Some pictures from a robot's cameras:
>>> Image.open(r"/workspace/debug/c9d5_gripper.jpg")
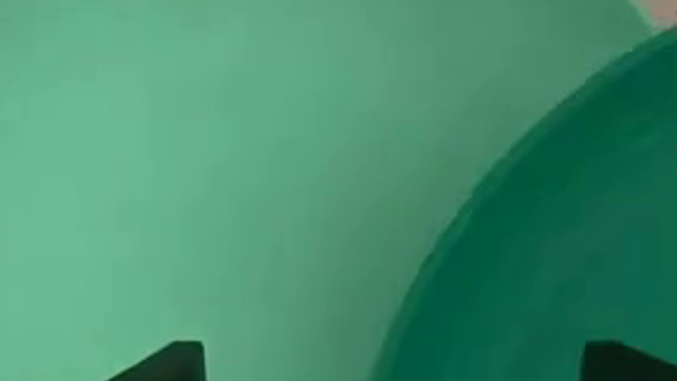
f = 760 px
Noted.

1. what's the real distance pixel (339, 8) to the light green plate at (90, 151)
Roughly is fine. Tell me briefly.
Straight line: 85 mm.
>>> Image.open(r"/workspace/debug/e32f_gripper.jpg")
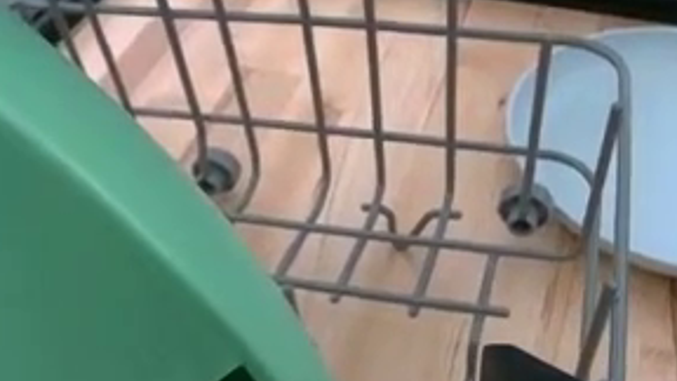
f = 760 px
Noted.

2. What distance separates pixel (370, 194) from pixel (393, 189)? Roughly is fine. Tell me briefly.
About 14 mm.
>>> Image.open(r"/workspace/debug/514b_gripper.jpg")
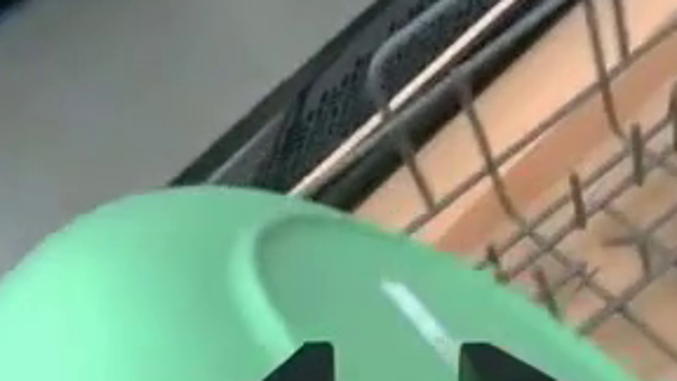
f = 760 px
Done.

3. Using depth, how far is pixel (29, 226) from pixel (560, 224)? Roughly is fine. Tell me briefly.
Roughly 1600 mm in a straight line.
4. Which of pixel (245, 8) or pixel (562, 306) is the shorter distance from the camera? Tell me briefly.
pixel (562, 306)
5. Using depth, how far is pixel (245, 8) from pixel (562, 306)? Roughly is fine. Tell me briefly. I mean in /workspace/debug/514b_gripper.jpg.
Roughly 1732 mm in a straight line.
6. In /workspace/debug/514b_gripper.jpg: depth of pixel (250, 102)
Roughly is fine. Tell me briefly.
Approximately 1765 mm.
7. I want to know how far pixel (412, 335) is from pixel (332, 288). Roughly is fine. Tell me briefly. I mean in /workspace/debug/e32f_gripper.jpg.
I get 45 mm.
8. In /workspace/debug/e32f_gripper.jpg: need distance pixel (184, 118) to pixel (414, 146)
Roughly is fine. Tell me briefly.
144 mm
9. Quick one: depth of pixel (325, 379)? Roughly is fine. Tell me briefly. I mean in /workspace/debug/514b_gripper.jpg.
91 mm, roughly.
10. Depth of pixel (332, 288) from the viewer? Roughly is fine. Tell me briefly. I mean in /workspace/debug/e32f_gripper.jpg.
Close to 370 mm.
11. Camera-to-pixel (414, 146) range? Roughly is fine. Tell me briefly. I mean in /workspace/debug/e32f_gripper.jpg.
Estimated at 460 mm.
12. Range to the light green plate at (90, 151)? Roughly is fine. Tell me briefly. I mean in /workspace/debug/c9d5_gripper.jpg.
Around 226 mm.
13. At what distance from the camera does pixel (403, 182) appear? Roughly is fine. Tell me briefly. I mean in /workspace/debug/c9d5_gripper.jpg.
233 mm from the camera.
